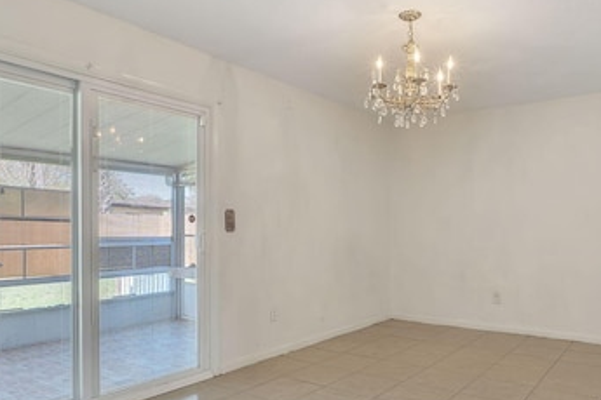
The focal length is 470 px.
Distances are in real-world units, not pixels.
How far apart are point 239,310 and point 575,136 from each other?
4059 millimetres

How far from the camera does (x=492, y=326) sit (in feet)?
18.1

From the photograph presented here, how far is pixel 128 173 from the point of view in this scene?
3.73 m

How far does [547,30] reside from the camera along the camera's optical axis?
11.5 feet

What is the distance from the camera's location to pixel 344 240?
18.6ft

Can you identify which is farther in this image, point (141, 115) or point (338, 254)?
point (338, 254)

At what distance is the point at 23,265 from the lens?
320cm

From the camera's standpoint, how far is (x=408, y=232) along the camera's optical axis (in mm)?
6301

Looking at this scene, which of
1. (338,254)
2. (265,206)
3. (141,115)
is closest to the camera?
(141,115)

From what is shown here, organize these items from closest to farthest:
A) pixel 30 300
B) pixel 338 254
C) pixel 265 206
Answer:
pixel 30 300 < pixel 265 206 < pixel 338 254

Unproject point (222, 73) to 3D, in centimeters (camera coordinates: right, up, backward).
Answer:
(-67, 110, -435)

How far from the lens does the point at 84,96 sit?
3437mm

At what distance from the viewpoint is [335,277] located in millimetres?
5508

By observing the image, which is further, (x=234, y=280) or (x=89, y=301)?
(x=234, y=280)

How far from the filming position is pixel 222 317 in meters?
4.19

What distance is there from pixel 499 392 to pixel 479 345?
4.75 feet

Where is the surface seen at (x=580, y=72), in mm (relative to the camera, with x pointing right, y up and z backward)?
(2646, 1192, -4346)

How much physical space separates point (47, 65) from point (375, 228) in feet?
13.6

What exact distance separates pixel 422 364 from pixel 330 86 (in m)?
2.94

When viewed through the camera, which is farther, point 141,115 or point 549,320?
point 549,320

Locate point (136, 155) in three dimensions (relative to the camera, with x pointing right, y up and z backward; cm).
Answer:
(-124, 33, -381)

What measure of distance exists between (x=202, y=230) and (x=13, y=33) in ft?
6.07

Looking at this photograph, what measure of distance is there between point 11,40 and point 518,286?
5.25 meters
